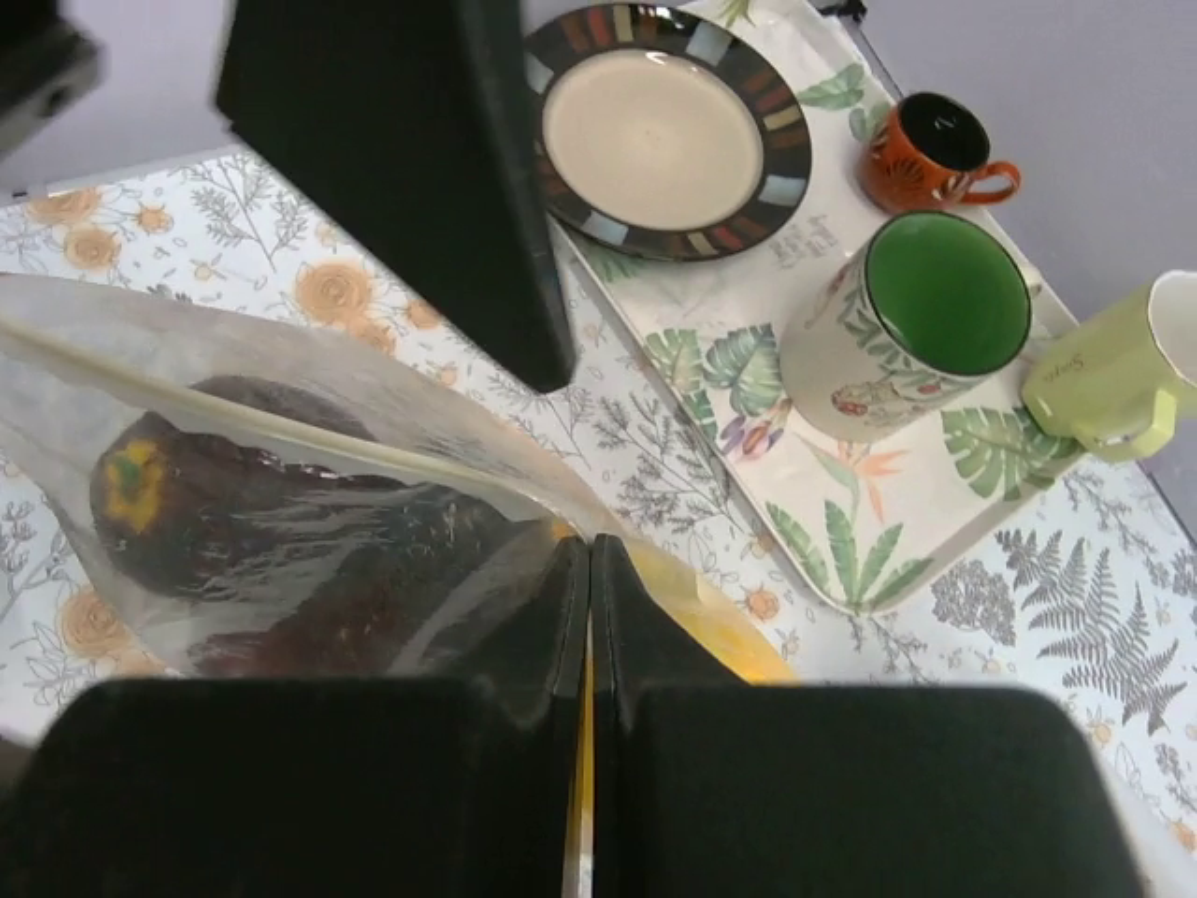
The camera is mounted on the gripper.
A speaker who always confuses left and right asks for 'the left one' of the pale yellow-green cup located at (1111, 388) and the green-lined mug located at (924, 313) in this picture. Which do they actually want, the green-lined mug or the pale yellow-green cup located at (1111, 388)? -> The pale yellow-green cup
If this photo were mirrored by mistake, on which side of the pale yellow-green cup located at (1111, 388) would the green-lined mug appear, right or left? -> Right
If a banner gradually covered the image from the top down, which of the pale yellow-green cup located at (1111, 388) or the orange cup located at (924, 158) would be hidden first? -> The orange cup
